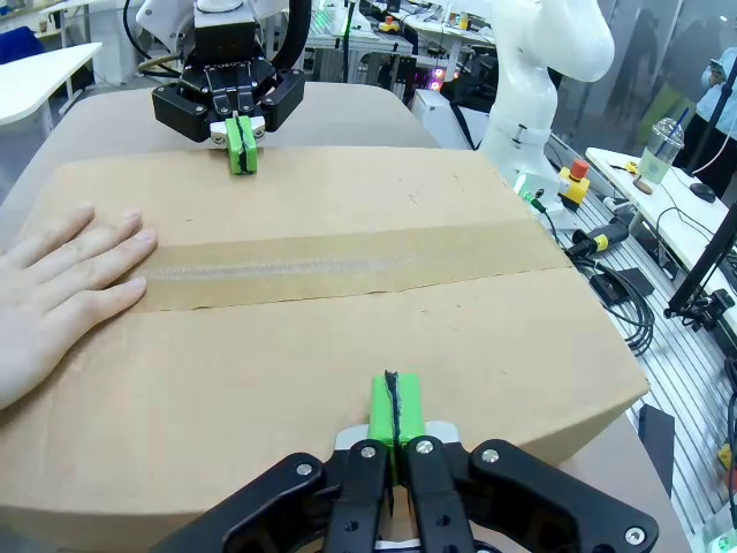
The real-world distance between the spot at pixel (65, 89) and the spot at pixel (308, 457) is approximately 408.3 cm.
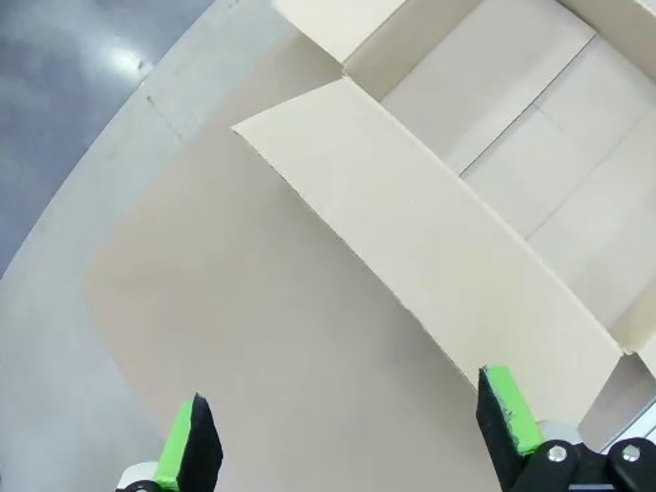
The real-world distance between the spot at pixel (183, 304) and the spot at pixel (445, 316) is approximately 37.6 cm.
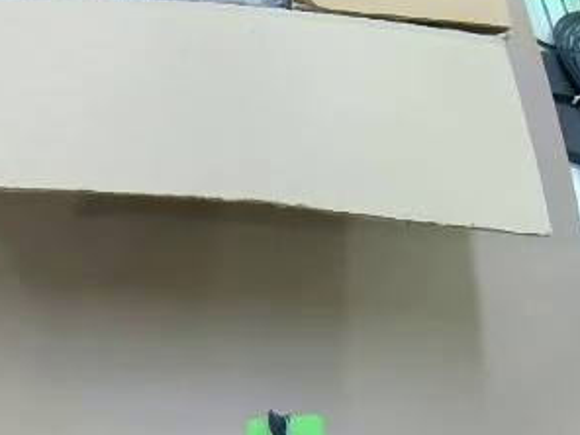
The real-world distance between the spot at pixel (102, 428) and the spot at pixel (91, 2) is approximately 21.8 cm.
